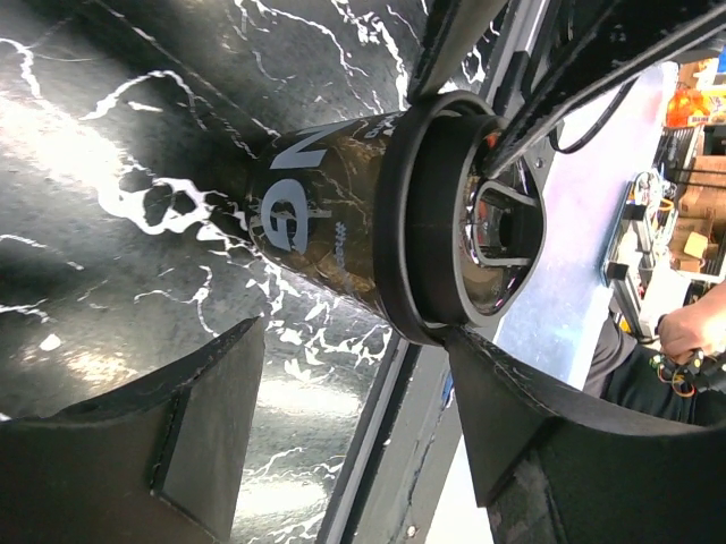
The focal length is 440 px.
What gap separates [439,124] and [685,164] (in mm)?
3965

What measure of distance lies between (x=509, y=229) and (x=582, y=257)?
1.640ft

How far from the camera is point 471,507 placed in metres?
0.485

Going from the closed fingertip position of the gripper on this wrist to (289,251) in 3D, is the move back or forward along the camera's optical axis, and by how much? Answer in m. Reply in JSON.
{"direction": "forward", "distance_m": 0.027}

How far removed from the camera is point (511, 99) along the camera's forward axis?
364 millimetres

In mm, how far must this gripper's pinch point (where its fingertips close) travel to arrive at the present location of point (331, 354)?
124

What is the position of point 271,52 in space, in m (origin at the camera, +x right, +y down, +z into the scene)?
(-0.041, -0.100, 0.196)

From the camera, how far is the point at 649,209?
30.69 inches

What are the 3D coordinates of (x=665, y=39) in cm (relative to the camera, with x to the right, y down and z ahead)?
(5.8, -4.6, 8.4)

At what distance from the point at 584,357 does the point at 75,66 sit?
77.4cm

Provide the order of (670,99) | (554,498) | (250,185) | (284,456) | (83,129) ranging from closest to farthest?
1. (554,498)
2. (83,129)
3. (250,185)
4. (284,456)
5. (670,99)

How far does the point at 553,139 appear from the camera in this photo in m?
0.404

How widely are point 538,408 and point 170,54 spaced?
173 millimetres

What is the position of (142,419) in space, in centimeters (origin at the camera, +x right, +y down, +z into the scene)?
(-3.4, 2.2, 6.6)

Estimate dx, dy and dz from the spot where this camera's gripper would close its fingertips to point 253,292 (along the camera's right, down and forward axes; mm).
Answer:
(-52, -11, 67)

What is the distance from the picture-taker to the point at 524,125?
11.7cm

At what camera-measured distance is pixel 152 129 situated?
166mm

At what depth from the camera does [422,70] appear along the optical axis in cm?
12.6

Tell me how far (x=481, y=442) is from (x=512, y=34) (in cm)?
34.9

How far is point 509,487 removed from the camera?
9.2cm

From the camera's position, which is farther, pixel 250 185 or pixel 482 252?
pixel 250 185

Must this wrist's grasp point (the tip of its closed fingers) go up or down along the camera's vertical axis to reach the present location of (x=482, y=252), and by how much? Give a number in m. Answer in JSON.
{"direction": "up", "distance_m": 0.027}

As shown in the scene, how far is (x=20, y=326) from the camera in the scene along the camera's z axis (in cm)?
14.8

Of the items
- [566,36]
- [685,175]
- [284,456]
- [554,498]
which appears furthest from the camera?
[685,175]

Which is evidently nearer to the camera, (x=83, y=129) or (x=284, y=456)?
(x=83, y=129)

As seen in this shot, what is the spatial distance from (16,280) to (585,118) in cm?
53.8
